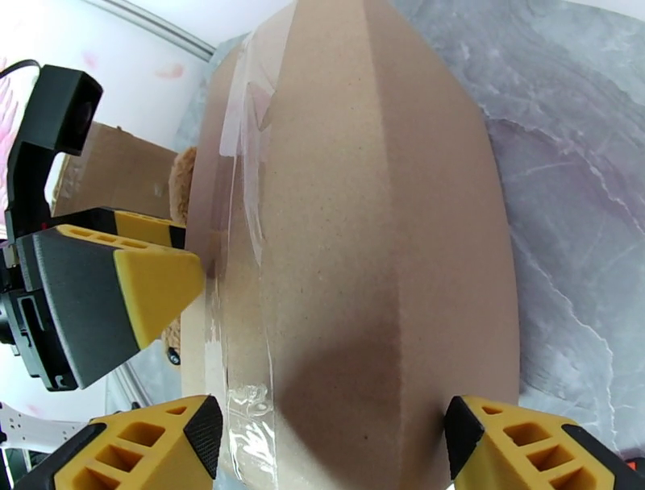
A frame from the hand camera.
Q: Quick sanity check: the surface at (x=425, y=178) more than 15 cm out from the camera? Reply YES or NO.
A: NO
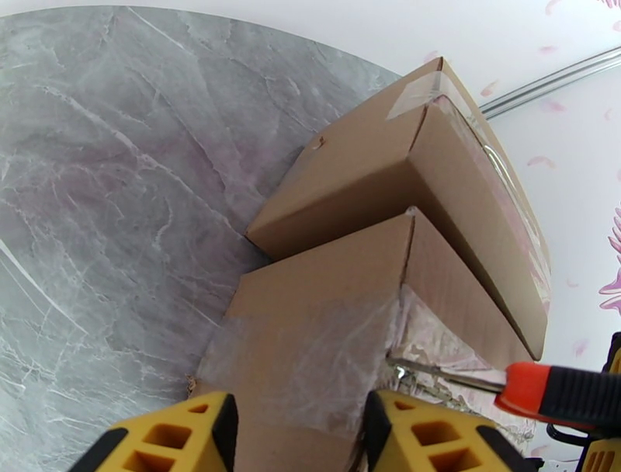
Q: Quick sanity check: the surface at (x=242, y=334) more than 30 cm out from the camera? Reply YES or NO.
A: NO
